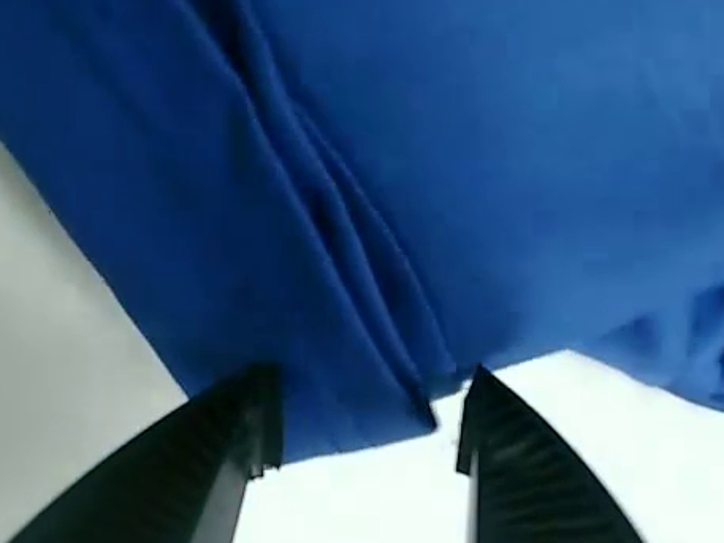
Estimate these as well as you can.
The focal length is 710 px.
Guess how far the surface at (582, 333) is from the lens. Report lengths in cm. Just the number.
14.5

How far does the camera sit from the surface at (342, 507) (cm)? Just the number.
15.1

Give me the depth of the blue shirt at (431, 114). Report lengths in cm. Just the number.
13.5

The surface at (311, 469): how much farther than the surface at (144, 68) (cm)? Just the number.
2.3

